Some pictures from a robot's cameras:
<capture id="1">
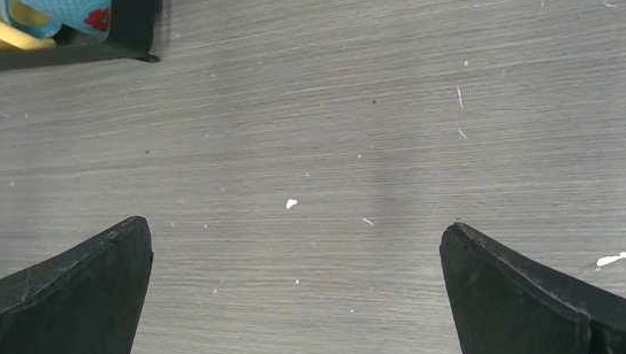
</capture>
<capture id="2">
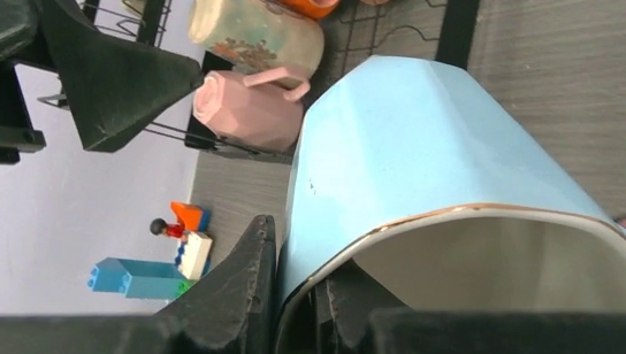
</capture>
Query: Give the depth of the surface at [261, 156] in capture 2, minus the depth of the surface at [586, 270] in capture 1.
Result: 0.304m
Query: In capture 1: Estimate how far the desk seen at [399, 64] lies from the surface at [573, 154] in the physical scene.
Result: 0.136m
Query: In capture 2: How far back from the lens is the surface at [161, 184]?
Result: 0.853m
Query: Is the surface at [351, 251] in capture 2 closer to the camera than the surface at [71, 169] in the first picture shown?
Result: Yep
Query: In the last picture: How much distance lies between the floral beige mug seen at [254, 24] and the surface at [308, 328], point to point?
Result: 0.478m
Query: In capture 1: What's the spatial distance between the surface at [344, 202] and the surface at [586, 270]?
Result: 0.173m
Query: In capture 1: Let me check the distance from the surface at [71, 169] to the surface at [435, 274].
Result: 0.357m
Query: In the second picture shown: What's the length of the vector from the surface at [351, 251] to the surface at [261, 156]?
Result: 0.551m
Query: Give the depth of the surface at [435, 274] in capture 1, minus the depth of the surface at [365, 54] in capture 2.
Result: -0.191m
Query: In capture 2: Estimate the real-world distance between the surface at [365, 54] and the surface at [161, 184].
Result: 0.460m
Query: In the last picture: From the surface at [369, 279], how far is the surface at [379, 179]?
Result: 0.020m
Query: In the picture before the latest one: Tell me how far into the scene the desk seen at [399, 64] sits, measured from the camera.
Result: 0.376m
